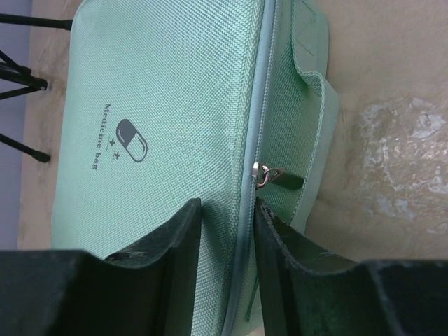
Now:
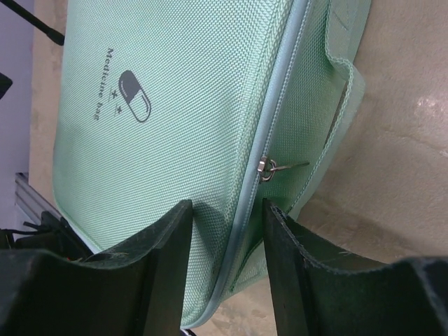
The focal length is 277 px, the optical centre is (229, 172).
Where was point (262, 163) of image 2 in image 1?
moved
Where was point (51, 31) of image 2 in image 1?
[36, 152]
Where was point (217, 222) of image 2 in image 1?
moved
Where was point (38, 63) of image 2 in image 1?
[26, 180]
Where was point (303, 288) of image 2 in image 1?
on the gripper
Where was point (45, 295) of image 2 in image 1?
on the gripper
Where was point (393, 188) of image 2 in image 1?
hidden
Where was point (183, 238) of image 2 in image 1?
on the gripper
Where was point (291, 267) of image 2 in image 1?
on the gripper
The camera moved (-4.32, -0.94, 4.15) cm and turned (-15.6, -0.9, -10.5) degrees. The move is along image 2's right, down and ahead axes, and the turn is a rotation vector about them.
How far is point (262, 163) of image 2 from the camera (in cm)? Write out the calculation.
In image 1: it moved, so can't triangulate
Depth ≈ 12.2 cm
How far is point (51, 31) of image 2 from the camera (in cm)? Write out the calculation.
In image 1: (36, 152)
Lens distortion: small
Corrected for the turn = (36, 152) rotated by (15.6, 0.9, 10.5) degrees = (42, 36)
Shift in x = 42 − 51 = -9 px, too small to triangulate
Depth ≈ 42.6 cm
